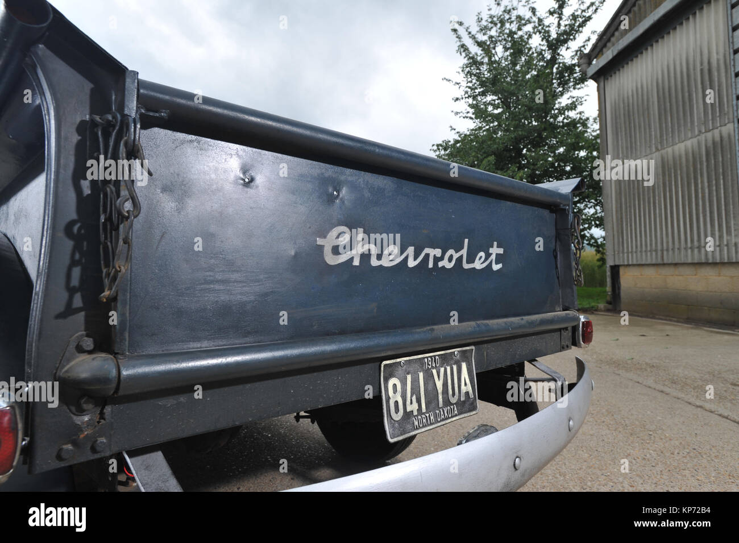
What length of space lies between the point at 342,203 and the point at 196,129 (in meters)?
0.54

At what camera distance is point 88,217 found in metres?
1.10

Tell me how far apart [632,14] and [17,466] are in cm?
1193

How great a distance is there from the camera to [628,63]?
9430 mm

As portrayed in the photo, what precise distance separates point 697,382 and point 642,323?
4.50 m

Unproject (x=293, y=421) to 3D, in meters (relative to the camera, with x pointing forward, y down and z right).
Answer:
(3.50, 1.20, -0.60)

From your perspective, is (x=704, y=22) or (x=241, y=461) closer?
(x=241, y=461)

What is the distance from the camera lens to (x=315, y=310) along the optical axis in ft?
4.90

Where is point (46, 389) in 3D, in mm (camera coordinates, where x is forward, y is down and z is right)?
(1021, 273, -750)

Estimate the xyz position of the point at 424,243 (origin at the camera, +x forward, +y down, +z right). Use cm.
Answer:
(182, -12, 23)

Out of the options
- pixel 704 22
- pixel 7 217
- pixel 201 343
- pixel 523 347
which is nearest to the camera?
pixel 201 343

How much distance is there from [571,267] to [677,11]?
8.59 m

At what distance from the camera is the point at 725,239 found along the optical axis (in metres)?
7.23

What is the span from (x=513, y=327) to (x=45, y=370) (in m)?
1.77

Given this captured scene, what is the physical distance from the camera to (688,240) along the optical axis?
7.93 metres

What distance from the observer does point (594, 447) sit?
2848 millimetres

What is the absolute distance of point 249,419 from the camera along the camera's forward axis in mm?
1312

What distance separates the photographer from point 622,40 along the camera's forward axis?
30.6ft

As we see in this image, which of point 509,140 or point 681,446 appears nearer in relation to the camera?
point 681,446

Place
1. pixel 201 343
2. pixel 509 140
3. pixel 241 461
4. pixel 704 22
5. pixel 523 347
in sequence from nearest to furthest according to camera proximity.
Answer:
1. pixel 201 343
2. pixel 523 347
3. pixel 241 461
4. pixel 704 22
5. pixel 509 140

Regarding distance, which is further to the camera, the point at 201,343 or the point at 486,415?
the point at 486,415

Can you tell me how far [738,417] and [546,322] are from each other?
7.60 feet

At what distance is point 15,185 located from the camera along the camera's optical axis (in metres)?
1.58
